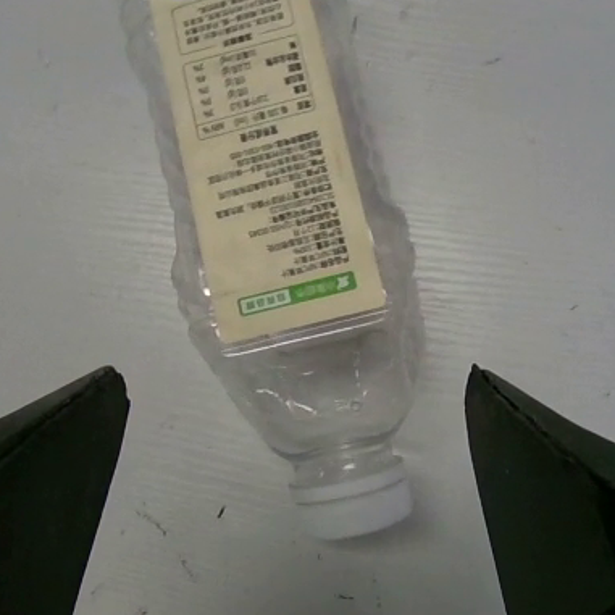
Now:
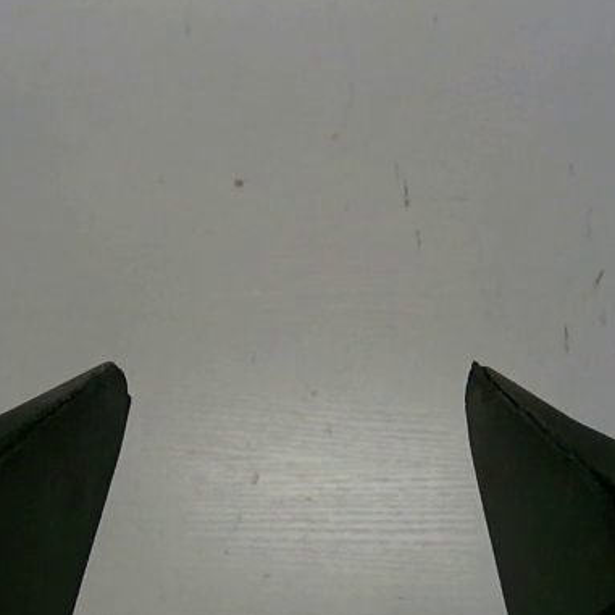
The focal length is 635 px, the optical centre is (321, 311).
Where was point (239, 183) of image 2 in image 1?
out of view
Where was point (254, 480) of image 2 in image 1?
out of view
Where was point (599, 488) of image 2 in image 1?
on the gripper
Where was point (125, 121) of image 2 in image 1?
out of view
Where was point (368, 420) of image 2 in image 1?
[95, 106]
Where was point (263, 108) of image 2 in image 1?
out of view
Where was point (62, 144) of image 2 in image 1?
out of view
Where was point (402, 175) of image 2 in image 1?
out of view
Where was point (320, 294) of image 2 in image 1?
out of view
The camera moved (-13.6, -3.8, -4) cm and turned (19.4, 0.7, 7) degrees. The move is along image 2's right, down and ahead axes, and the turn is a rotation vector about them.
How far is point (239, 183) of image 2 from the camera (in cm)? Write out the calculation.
Same point in image 1: out of view, so can't triangulate
Estimated depth ≈ 42.2 cm
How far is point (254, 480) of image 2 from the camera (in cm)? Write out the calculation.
Same point in image 1: out of view, so can't triangulate
Estimated depth ≈ 33.2 cm
